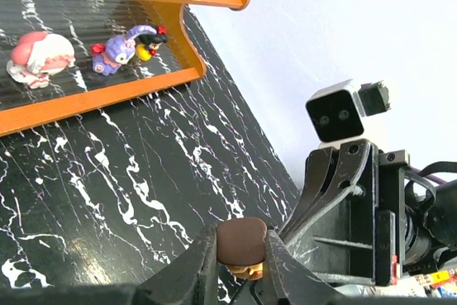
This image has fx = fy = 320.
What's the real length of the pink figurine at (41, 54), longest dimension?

0.067 m

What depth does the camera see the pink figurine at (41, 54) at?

0.291 m

